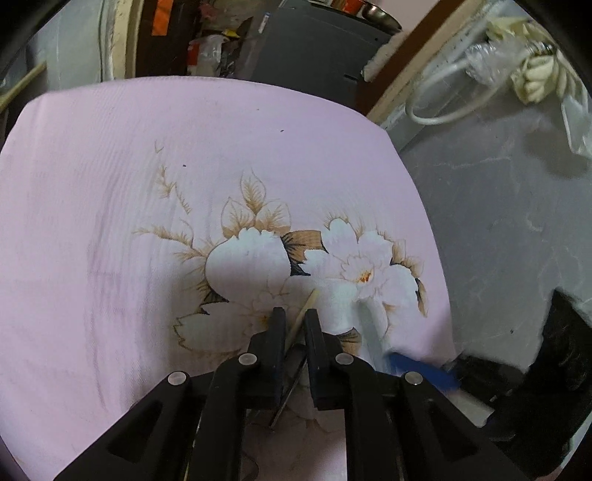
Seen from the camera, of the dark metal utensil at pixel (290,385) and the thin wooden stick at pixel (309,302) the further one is the thin wooden stick.
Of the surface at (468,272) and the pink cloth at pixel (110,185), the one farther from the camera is the surface at (468,272).
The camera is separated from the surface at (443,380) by 11.8 cm.
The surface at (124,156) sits 11.7 cm from the camera.
